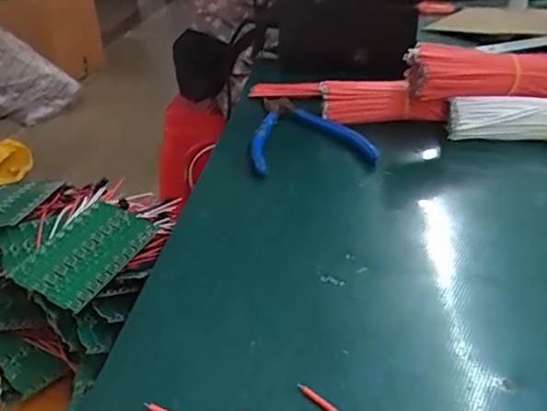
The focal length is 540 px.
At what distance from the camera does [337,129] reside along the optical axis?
44.9 cm

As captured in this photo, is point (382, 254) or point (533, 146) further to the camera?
point (533, 146)

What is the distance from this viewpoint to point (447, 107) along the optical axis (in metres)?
0.453

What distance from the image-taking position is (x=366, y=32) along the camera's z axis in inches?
21.02

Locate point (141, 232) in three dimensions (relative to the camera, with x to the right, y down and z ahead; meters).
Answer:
(-0.150, 0.031, 0.612)

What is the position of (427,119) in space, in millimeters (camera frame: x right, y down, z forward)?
(136, -76, 475)

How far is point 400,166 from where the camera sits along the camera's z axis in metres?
0.420

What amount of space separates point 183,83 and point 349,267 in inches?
49.02

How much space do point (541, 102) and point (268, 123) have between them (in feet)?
0.737

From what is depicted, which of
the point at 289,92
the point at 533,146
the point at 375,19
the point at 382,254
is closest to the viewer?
the point at 382,254

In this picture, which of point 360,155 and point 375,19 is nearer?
point 360,155

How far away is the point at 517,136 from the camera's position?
437 millimetres

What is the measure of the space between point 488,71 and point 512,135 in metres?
0.054

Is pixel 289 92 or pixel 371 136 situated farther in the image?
pixel 289 92

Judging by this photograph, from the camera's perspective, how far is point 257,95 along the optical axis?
0.542 metres

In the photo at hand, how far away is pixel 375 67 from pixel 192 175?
31.8 centimetres

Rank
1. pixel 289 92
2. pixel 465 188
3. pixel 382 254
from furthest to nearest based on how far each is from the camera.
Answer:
pixel 289 92, pixel 465 188, pixel 382 254

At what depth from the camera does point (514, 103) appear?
431mm

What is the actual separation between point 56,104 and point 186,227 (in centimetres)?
231.9

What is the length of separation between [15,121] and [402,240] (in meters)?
2.587

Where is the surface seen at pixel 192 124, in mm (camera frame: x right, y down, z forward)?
(-192, -190, 1275)

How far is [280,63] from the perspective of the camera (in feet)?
2.010

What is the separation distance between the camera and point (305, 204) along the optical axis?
0.375 metres
